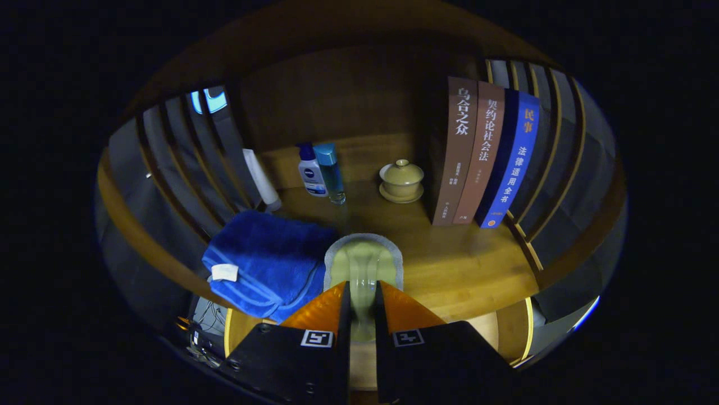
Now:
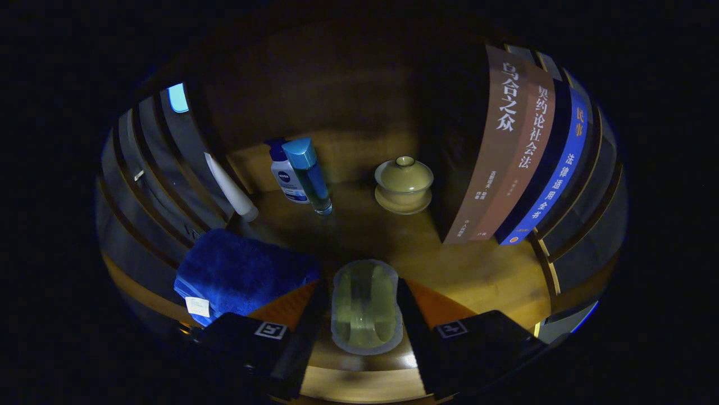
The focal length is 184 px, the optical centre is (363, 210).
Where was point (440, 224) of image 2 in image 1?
[430, 210]
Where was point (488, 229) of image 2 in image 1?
[468, 213]
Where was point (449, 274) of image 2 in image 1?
[437, 247]
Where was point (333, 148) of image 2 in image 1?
[348, 154]
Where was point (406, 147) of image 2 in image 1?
[405, 153]
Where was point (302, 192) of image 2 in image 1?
[322, 186]
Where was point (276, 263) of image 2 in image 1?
[304, 230]
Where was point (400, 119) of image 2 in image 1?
[399, 131]
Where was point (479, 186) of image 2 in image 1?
[451, 174]
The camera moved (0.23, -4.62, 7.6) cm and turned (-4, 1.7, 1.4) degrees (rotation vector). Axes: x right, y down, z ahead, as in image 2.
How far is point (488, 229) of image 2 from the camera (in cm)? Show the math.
Same point in image 1: (468, 213)
Lens distortion: too large to triangulate
Depth ≈ 19.8 cm
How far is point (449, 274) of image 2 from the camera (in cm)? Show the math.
Same point in image 1: (437, 247)
Lens distortion: too large to triangulate
Depth ≈ 19.7 cm
